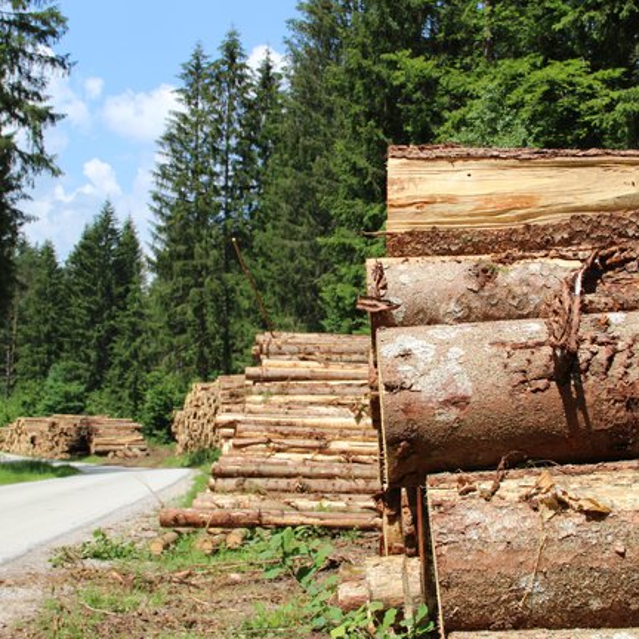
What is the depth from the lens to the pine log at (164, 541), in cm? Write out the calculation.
Opposite edges: (149, 552), (177, 532)
Physical size across the view ≈ 34.6 cm
Size in pixels = √((177 − 149)² + (552 − 532)²) = 34 px
Focal length ≈ 760 px
Distance = focal length × physical size ÷ size in pixels = 760 × 34.6 ÷ 34 = 773.4 cm
